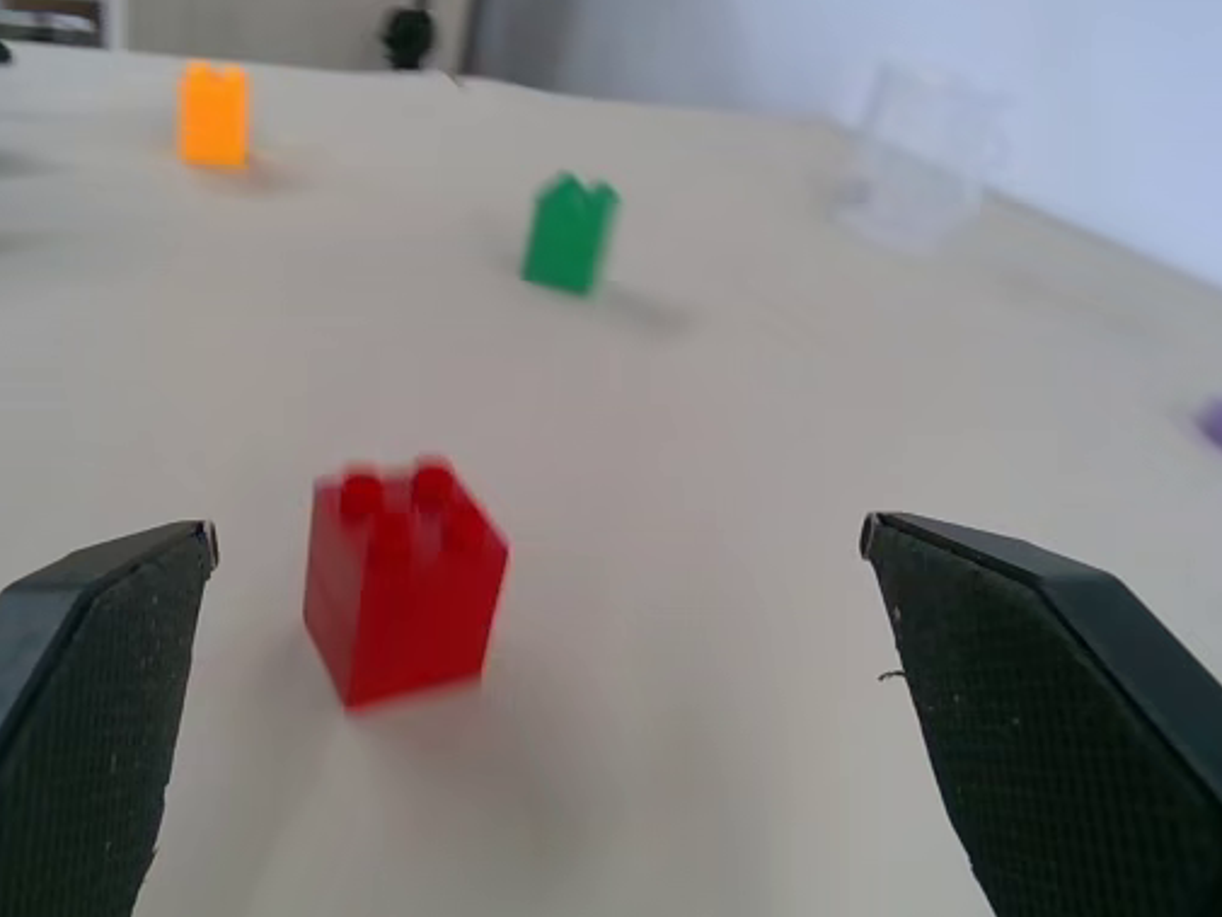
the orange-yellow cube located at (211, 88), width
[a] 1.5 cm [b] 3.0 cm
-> b
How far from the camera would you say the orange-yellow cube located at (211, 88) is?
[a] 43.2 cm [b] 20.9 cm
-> a
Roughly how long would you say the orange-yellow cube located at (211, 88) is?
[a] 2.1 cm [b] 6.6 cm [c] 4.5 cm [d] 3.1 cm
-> c
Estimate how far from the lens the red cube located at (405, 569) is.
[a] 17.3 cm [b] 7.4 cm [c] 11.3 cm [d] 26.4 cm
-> a
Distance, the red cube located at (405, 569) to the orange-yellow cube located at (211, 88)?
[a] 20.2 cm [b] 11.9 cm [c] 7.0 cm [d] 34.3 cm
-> d
